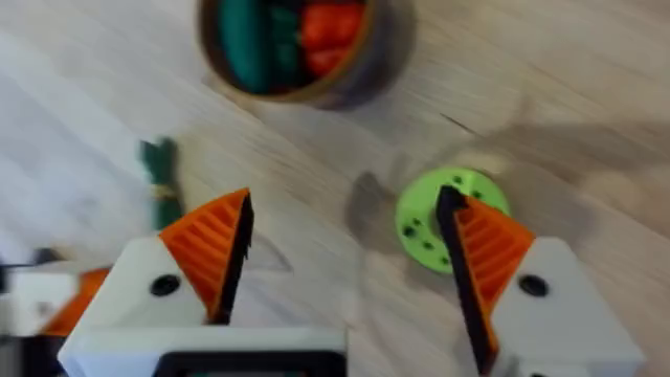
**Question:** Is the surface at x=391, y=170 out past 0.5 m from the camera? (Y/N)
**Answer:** N

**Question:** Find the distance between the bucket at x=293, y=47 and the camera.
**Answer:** The camera is 30.0 cm from the bucket at x=293, y=47.

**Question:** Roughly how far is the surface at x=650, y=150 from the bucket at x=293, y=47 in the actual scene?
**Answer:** Best guess: 27.6 cm.

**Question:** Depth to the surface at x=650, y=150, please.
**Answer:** I'd estimate 27.8 cm.

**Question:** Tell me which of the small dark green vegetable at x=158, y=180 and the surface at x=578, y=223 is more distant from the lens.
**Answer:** Probably the small dark green vegetable at x=158, y=180.

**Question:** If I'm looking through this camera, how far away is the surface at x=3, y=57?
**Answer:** 51.5 cm or so.

